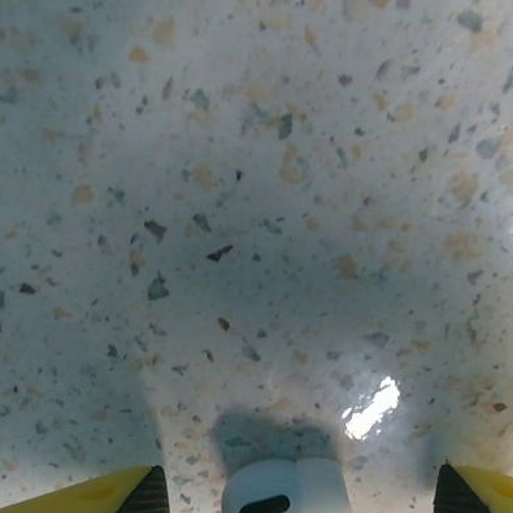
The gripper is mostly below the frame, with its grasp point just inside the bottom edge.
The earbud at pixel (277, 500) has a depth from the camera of 3.4 inches.
